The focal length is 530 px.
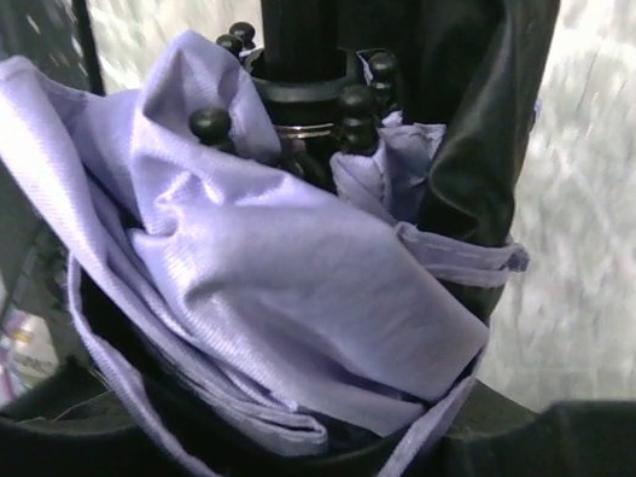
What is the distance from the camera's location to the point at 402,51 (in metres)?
0.08

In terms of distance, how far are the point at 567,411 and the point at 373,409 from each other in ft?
0.12

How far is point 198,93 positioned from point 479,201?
0.137ft

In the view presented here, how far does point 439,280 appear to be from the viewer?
2.88 inches

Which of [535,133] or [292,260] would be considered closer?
[292,260]

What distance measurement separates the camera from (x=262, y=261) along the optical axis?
6.3 centimetres

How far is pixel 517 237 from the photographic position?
7.79 inches

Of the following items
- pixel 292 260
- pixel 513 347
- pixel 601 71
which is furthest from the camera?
pixel 513 347

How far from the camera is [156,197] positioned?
6.8 centimetres

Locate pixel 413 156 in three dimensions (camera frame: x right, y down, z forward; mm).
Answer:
(14, -12, 76)

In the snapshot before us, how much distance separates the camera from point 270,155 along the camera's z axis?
0.07 m

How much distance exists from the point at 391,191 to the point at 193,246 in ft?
0.10

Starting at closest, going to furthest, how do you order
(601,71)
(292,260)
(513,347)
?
(292,260), (601,71), (513,347)

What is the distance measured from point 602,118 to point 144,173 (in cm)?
16.0

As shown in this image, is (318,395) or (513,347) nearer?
(318,395)

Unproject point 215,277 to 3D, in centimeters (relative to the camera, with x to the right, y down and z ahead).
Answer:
(-1.2, 0.5, 6.3)

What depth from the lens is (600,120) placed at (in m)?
0.17

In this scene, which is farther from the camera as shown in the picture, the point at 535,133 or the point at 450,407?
the point at 535,133

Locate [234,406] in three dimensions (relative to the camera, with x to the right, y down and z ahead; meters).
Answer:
(-0.011, 0.022, 0.067)

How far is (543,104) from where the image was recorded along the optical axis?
0.585ft

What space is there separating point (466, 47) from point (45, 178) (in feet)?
0.20

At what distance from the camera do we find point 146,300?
0.222 ft

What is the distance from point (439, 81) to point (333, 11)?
0.02 metres
